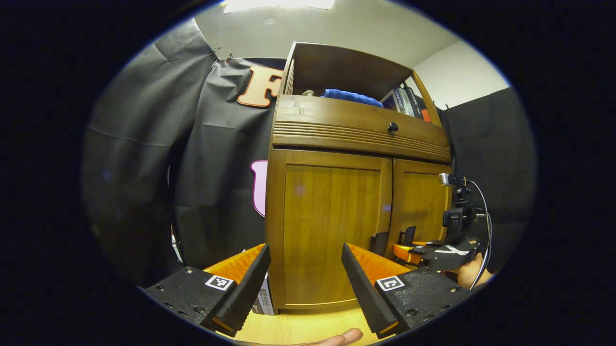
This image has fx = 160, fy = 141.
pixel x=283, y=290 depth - 263 millimeters
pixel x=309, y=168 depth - 294 millimeters
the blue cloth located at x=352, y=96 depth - 343 millimeters
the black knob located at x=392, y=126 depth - 302 millimeters
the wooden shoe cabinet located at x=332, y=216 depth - 291 millimeters
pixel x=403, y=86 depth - 521 millimeters
